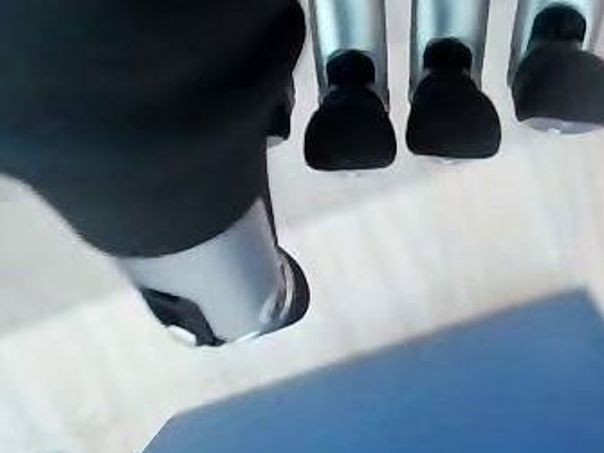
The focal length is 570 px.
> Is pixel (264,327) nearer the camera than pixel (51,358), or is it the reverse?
Pixel (264,327).
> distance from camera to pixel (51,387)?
~20.7 inches.
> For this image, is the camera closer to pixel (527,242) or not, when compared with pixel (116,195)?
No.
